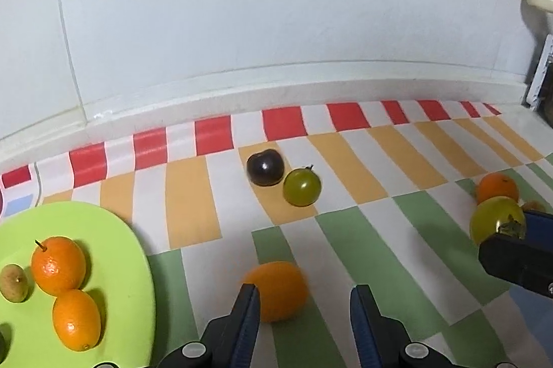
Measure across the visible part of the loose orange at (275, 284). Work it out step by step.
Physical size ≈ 3.3 cm
Opposite edges: (265, 263), (292, 317)
Apparent size = √((292 - 265)² + (317 - 263)²) = 60 px
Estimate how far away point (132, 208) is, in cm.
22.6
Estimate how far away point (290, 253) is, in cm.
20.4
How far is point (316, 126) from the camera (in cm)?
32.3
